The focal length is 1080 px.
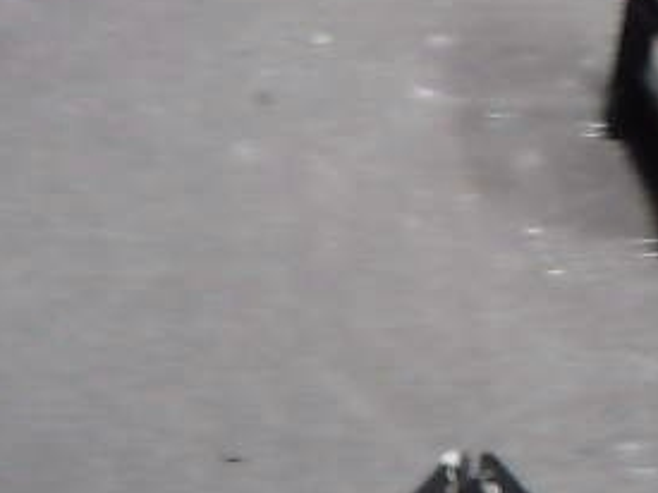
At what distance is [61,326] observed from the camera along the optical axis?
360 millimetres

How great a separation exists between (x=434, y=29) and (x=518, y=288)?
0.829 ft

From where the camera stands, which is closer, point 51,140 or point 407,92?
point 51,140

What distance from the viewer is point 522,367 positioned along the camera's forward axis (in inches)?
13.56

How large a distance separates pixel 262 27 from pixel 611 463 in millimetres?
352

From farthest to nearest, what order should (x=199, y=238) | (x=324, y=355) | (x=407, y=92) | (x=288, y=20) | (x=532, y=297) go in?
(x=288, y=20), (x=407, y=92), (x=199, y=238), (x=532, y=297), (x=324, y=355)

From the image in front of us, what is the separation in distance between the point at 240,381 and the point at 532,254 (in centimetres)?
12.8

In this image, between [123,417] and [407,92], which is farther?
[407,92]

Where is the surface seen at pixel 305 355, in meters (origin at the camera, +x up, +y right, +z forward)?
(-0.035, -0.008, 0.349)

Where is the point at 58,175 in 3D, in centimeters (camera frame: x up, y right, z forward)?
(2.7, -10.4, 44.3)

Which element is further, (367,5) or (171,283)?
(367,5)

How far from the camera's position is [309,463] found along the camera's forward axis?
307mm

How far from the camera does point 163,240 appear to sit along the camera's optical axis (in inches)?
15.95

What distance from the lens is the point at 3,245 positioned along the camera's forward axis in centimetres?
39.9

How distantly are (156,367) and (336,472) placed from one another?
0.071 metres

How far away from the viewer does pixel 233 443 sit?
0.314m

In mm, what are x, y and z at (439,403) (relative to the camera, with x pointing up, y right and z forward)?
(-48, 33, 329)

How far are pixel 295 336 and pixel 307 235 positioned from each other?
6.3cm

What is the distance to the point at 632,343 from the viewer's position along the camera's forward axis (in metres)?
0.357

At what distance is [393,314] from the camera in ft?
1.208

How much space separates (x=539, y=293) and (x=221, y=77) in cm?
21.7

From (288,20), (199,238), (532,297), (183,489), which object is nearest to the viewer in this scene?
(183,489)

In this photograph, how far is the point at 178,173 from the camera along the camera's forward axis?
448 millimetres
